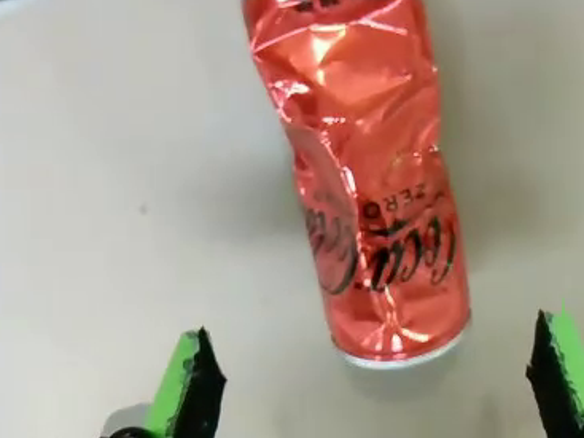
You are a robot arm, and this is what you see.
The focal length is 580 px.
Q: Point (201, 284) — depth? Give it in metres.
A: about 0.235 meters
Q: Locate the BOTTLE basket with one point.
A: no BOTTLE basket in this image
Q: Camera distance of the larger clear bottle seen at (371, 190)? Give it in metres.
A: no larger clear bottle in this image
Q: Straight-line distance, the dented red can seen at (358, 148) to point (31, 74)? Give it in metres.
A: about 0.144 meters
